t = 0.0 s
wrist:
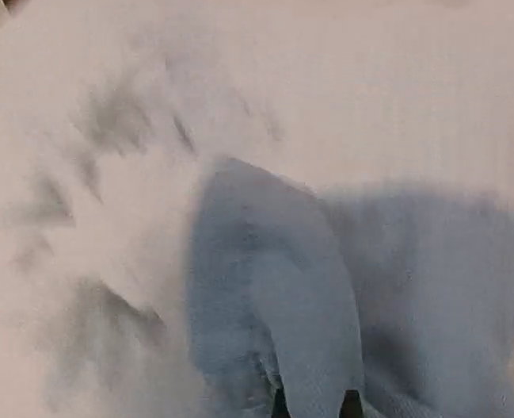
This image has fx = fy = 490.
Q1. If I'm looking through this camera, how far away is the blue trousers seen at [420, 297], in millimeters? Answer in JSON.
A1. {"value_mm": 188}

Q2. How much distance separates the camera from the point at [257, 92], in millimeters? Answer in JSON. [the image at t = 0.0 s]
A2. {"value_mm": 274}

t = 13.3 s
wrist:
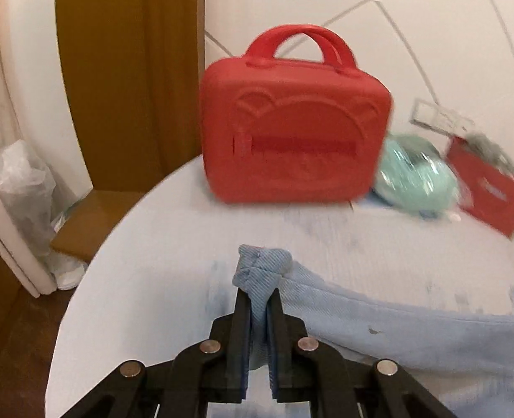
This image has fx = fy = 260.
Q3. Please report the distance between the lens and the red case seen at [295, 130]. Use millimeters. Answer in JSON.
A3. {"value_mm": 356}

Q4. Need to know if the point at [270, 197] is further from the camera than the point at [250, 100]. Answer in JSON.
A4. {"value": true}

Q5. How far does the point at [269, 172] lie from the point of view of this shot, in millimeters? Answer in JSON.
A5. {"value_mm": 400}

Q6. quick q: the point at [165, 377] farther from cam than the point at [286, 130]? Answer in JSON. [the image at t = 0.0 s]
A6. {"value": false}

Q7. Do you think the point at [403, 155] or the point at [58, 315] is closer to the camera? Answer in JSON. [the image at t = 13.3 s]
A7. {"value": "point at [403, 155]"}

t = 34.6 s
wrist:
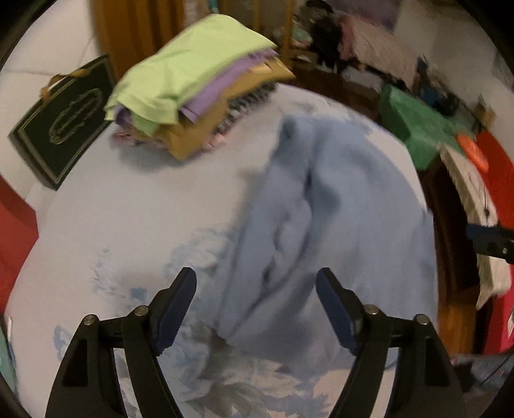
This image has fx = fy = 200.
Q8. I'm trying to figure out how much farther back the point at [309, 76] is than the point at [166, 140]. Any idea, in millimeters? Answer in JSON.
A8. {"value_mm": 2165}

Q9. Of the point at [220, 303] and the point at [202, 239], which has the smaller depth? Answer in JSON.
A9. {"value": "point at [220, 303]"}

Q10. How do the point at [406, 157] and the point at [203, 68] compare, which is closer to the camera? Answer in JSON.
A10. {"value": "point at [203, 68]"}

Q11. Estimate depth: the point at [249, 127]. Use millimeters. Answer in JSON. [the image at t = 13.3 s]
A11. {"value_mm": 348}

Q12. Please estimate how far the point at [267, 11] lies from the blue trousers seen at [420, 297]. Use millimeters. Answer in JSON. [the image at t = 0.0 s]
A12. {"value_mm": 227}

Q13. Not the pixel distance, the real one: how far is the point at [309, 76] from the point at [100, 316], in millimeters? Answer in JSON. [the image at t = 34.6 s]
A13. {"value_mm": 3364}

